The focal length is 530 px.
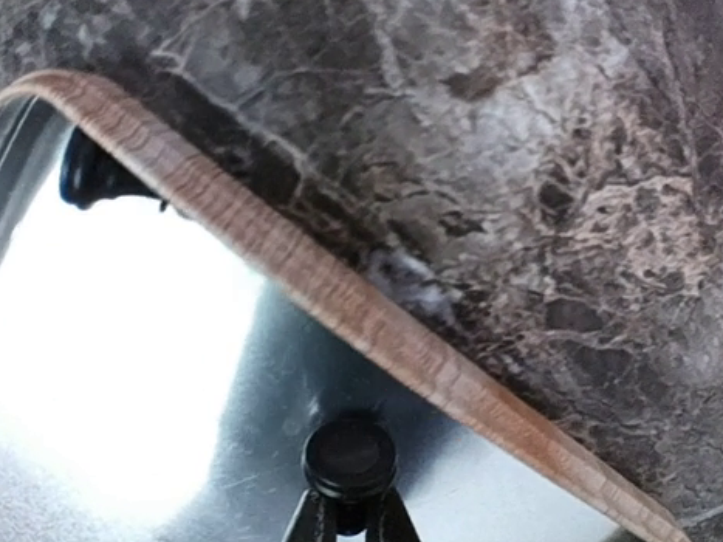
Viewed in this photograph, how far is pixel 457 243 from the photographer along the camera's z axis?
8.4 cm

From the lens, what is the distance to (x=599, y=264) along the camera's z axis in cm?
8.5

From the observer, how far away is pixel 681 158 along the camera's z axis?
0.079m

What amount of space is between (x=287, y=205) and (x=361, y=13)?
32 millimetres

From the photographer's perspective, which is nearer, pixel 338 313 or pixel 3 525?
pixel 338 313

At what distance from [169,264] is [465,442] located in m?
0.061

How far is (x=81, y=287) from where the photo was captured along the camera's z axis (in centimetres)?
8.7

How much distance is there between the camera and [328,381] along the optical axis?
9.0 cm

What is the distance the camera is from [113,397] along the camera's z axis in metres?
0.093

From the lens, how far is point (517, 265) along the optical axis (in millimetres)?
85

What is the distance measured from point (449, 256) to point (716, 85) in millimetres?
58

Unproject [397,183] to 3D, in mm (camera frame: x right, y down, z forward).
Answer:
(6, -14, 82)

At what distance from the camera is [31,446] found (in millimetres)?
98

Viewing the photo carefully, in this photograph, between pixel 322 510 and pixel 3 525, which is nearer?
pixel 322 510

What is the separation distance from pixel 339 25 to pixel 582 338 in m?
0.067

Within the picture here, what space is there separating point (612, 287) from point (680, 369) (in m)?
0.026

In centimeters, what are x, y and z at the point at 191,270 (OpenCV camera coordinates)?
(-2.8, 0.0, 8.5)

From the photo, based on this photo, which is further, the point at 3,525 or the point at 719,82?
the point at 3,525

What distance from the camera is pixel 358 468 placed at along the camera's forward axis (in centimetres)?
8.5

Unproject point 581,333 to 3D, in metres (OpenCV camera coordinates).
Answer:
(0.039, 0.011, 0.089)
